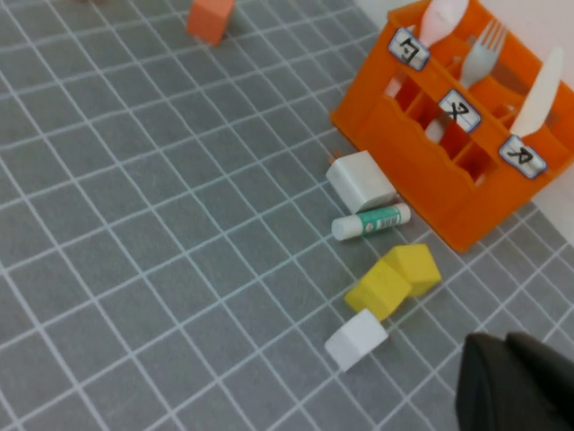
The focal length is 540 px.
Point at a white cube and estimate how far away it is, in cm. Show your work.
Location: (357, 339)
Opposite edges: (332, 358), (378, 321)
Size in the image = sqrt((378 - 332)^2 + (358 - 321)^2) = 59 px
Physical size: about 4.5 cm
Depth = focal length * physical size / size in the image = 540 * 4.5 / 59 = 41.2 cm
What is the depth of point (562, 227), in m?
0.606
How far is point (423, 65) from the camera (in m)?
0.471
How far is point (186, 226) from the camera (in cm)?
44.1
